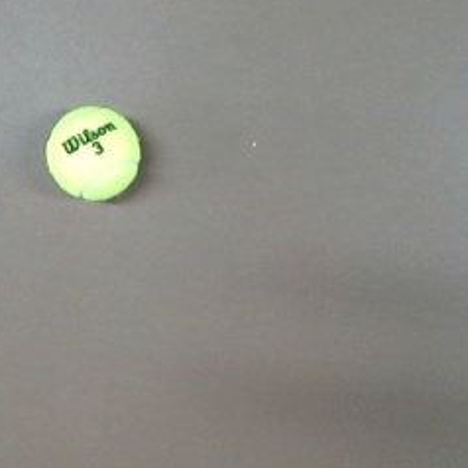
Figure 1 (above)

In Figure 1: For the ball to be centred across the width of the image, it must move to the right.
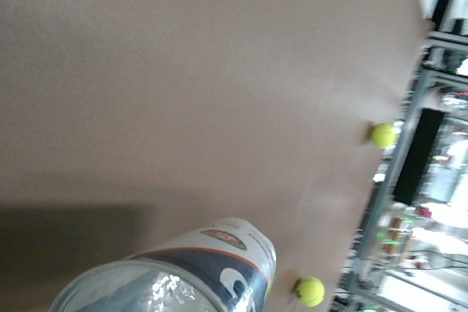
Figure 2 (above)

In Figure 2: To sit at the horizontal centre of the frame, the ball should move left.
